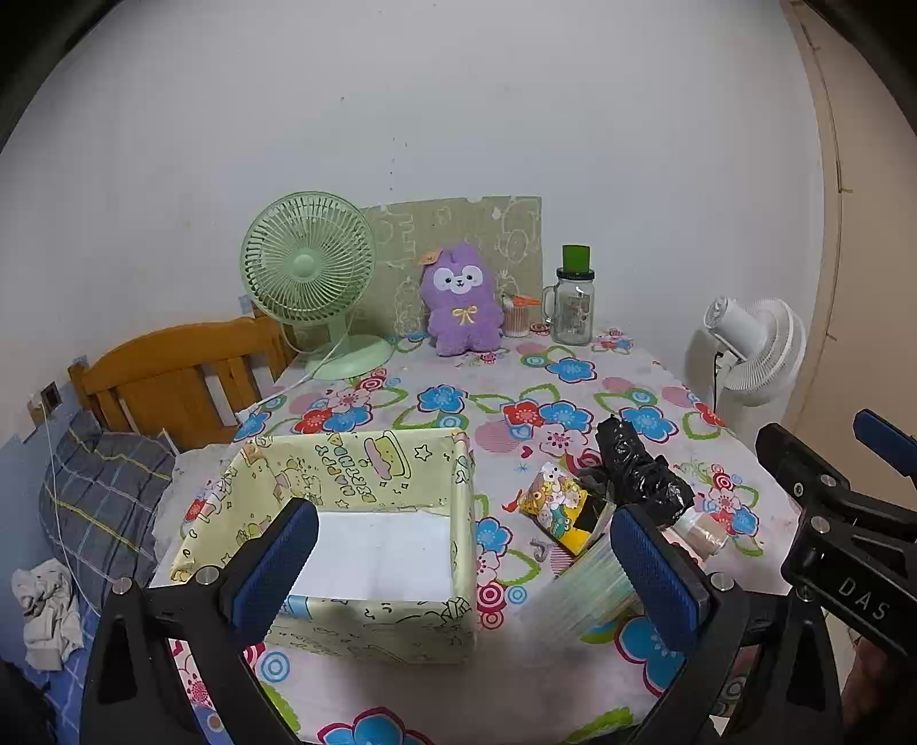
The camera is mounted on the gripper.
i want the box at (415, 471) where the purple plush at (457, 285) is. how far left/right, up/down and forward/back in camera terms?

28 millimeters to the right, then 263 millimeters up, then 330 millimeters forward

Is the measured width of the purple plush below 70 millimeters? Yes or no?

No

